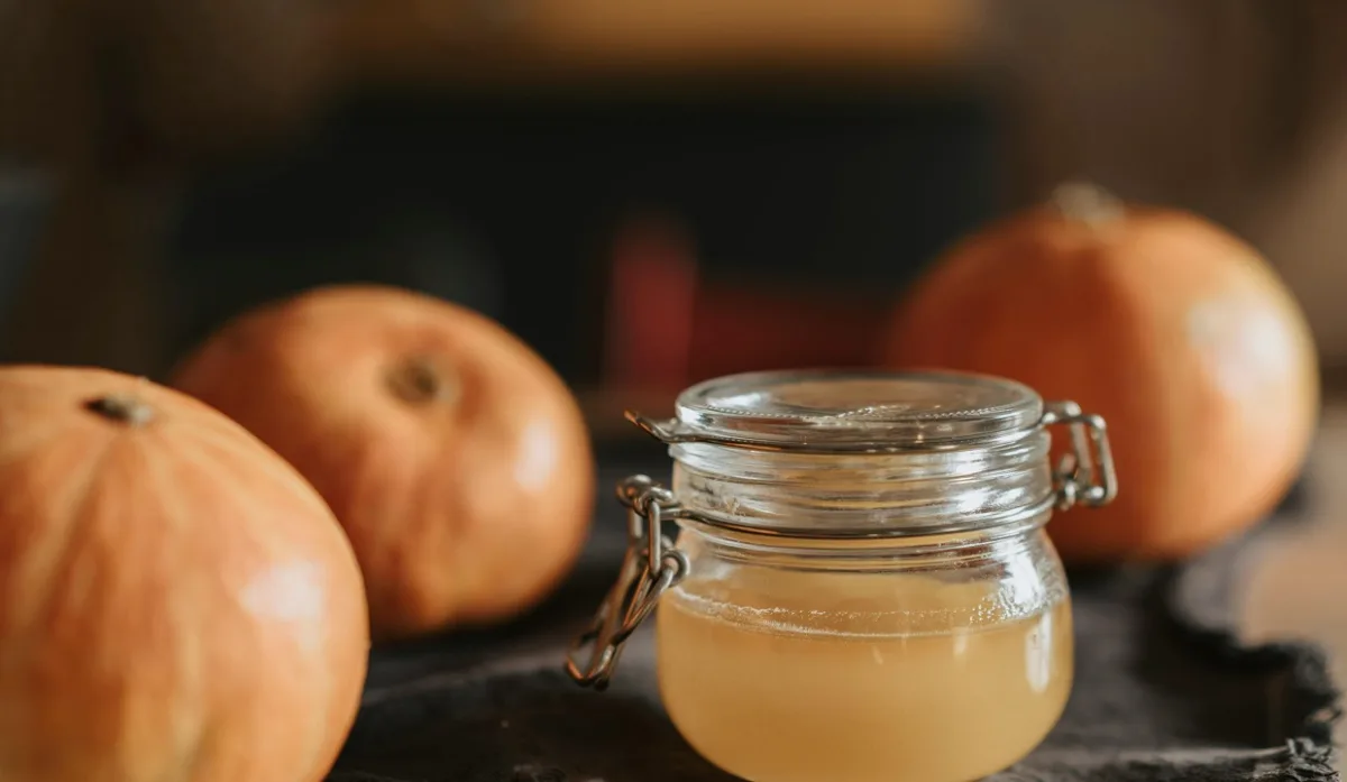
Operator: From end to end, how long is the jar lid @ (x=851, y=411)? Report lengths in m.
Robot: 0.084
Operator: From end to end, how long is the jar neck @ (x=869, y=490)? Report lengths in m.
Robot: 0.078
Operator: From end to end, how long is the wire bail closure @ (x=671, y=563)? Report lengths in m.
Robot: 0.126
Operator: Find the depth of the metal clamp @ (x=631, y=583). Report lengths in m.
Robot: 0.463
